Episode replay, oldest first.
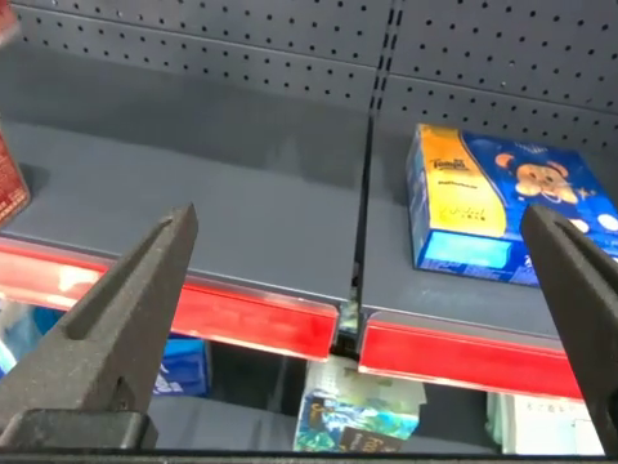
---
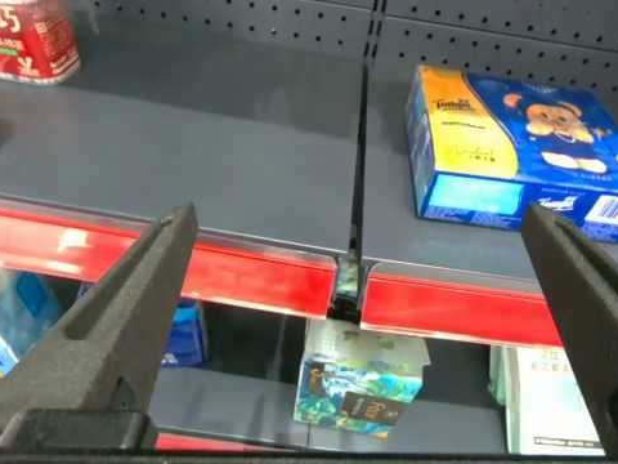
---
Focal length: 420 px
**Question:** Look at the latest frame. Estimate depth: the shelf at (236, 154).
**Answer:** Its depth is about 34.0 centimetres.

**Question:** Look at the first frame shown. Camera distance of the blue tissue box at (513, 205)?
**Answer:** Roughly 32.5 centimetres from the viewpoint.

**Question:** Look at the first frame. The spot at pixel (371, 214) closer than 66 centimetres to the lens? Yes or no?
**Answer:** Yes.

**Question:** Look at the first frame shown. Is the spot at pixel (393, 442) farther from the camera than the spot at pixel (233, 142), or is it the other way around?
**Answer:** Farther: the spot at pixel (393, 442)

